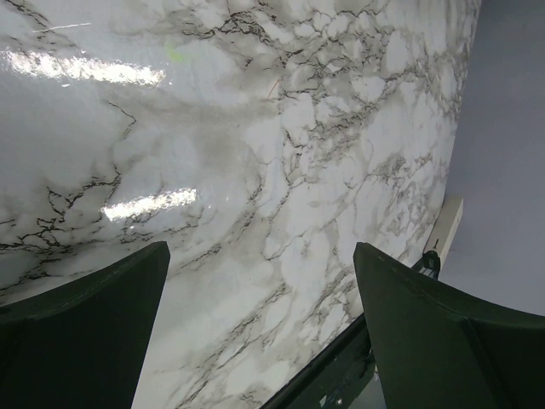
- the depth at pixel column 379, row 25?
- 32.3 cm.
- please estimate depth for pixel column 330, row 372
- 42.1 cm.
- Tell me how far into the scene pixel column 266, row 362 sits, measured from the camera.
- 29.5 cm.
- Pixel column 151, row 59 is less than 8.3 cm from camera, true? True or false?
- False.
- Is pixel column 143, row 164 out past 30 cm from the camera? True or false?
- False.
